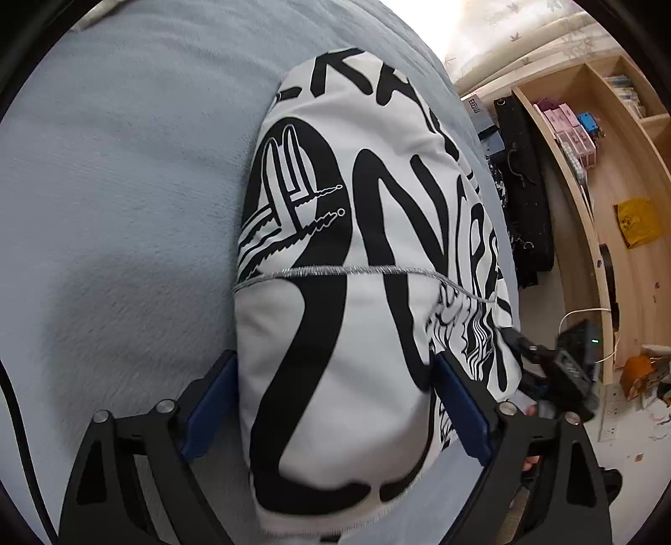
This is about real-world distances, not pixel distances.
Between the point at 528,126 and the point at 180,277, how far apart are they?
112.9 cm

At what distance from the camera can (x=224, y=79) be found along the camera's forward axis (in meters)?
0.121

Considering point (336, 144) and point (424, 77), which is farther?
point (424, 77)

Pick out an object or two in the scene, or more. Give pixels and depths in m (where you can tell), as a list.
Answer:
- wooden shelf (587,176)
- soft blue bed (117,176)
- dark bag (524,188): 0.660 m
- folded black-and-white garment (335,260): 0.089 m

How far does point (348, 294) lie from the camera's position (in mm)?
85

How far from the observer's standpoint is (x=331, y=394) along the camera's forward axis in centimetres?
7.8

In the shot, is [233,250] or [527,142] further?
[527,142]

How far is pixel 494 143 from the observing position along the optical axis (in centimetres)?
77.5

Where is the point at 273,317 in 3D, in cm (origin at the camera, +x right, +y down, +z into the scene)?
(-2.0, 1.1, 8.4)

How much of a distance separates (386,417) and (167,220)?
0.119 metres

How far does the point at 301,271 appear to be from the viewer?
0.086 meters

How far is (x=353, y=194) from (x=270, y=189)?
1.40 inches

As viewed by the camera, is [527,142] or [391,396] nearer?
[391,396]

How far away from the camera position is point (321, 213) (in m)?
0.097

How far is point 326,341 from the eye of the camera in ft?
0.265

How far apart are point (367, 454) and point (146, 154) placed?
0.160 meters

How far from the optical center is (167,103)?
9.4cm

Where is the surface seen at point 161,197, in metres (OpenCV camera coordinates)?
(-0.077, -0.039, 0.092)
